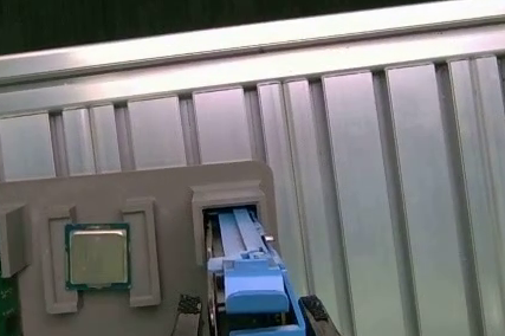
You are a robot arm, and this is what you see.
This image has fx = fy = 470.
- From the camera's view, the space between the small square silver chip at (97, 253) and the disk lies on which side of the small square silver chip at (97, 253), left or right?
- right
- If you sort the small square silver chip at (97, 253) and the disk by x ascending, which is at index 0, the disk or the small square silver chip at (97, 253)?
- the small square silver chip
